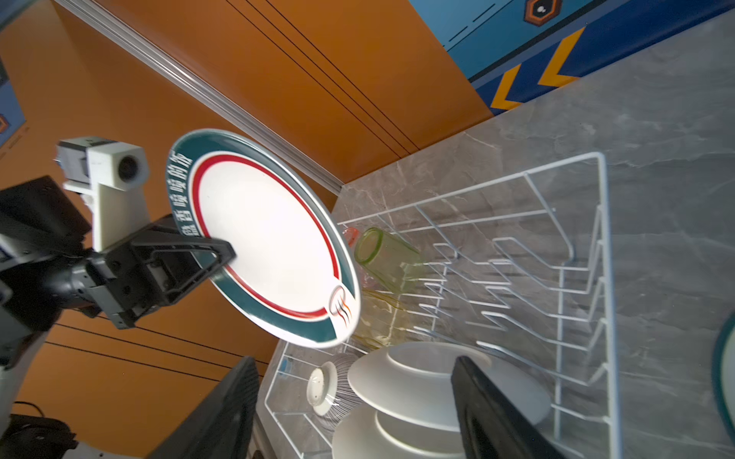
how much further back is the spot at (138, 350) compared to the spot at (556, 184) 321 mm, approximately.
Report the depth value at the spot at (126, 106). Approximately 687 mm.
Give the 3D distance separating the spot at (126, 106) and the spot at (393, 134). I get 716 mm.
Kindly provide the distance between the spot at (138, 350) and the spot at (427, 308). 743 mm or so.
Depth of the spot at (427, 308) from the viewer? Approximately 408 mm.
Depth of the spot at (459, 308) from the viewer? I'd estimate 367 mm.
